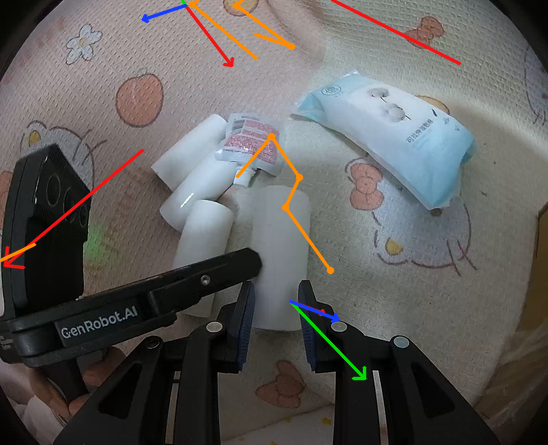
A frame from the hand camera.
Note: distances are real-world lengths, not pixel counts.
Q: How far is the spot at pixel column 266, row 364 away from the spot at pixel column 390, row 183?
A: 21.9 cm.
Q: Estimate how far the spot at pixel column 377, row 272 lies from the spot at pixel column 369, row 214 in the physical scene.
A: 5.9 cm.
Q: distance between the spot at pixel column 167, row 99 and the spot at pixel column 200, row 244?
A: 20.2 cm.
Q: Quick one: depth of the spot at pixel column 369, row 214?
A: 19.5 cm.
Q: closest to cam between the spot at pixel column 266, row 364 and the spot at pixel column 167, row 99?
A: The spot at pixel column 266, row 364.
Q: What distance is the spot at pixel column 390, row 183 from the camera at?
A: 19.7 cm.
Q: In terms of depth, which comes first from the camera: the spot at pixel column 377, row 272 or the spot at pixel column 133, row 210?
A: The spot at pixel column 377, row 272.
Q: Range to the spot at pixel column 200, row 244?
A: 20.3 cm.
